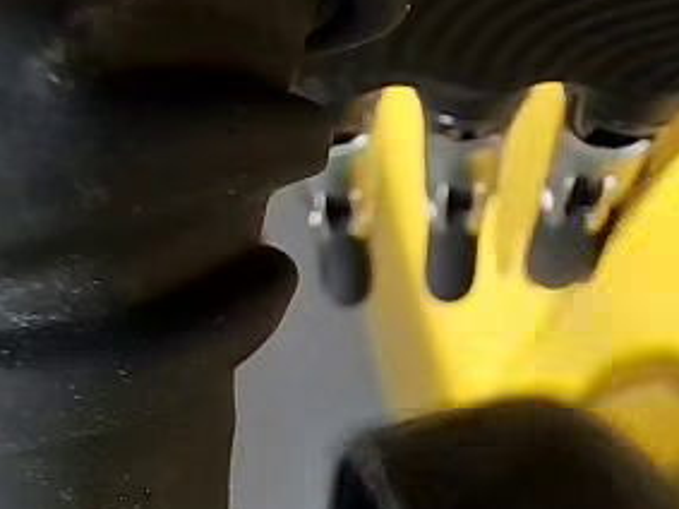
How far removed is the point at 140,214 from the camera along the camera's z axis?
0.05 meters

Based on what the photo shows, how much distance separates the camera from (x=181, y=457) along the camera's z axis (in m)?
0.07

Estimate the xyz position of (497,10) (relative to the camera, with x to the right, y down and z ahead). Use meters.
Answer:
(0.016, -0.024, 0.080)

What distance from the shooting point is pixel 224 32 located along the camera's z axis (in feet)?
0.18

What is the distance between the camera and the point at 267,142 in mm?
64

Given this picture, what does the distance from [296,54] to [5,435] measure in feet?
0.13

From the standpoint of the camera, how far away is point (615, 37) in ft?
0.29

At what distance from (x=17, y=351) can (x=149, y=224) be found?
0.01m

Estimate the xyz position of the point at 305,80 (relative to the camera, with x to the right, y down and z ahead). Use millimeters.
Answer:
(-4, -19, 90)

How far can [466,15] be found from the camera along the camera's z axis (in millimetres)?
81

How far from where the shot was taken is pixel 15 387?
0.06m

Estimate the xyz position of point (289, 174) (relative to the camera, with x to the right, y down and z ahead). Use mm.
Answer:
(-5, -7, 70)

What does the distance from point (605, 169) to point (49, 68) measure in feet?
0.39

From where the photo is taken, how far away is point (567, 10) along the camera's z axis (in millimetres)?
82

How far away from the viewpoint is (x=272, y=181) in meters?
0.07
